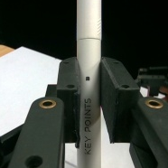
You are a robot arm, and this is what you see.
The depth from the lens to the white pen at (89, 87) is 111 millimetres.
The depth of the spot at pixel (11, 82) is 464 millimetres.
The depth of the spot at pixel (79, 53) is 115 millimetres.
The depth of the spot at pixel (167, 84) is 360 millimetres.
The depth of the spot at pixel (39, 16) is 884 millimetres.
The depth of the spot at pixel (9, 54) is 571 millimetres.
